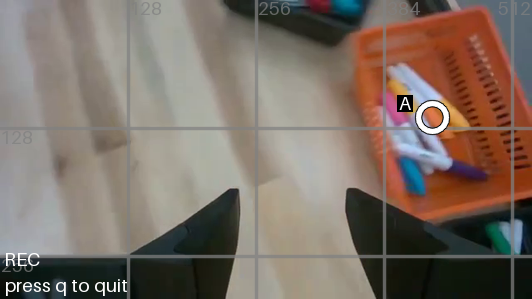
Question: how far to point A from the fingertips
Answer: Approximately 20 cm.

